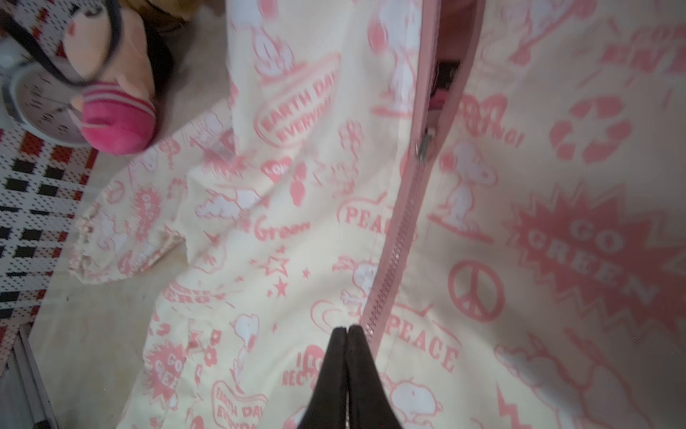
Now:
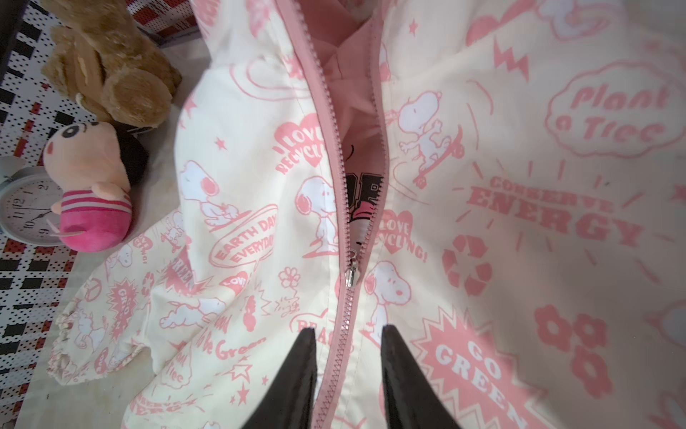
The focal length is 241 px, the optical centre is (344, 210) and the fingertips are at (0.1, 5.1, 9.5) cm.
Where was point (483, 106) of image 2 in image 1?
out of view
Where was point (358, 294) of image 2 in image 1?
[429, 173]
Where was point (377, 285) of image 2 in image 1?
[459, 162]
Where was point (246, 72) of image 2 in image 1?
out of view
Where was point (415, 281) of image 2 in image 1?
[501, 167]
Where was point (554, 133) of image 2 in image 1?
out of view
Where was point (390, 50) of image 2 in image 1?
out of view
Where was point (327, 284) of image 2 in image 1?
[392, 158]
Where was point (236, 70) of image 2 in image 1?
out of view
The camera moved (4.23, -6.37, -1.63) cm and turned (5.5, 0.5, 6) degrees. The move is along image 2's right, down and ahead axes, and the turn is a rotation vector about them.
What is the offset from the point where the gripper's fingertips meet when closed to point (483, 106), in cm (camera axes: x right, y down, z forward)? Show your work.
Match in image 1: out of view, so can't triangulate
Depth: about 12.1 cm
Right of the camera: about 7.0 cm
Down from the camera: about -4.9 cm
Offset = (right, down, depth) - fingertips = (7.0, -4.9, 12.1) - (0.1, 5.1, 9.5) = (6.9, -10.0, 2.6) cm
Between the fingers? no
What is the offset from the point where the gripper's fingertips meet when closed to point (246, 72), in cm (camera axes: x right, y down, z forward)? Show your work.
Match in image 1: out of view, so can't triangulate
Depth: about 10.8 cm
Right of the camera: about -4.4 cm
Down from the camera: about -5.8 cm
Offset = (right, down, depth) - fingertips = (-4.4, -5.8, 10.8) - (0.1, 5.1, 9.5) = (-4.5, -10.9, 1.3) cm
Between the fingers? no
